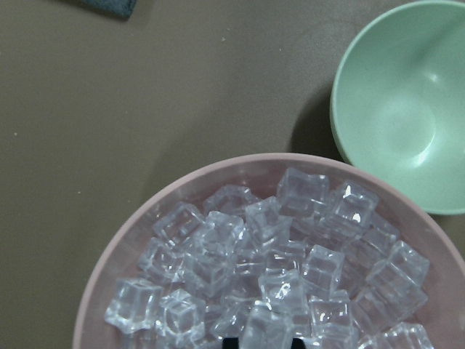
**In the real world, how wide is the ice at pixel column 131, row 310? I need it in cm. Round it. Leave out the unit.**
3

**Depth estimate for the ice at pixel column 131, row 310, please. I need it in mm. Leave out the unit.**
190

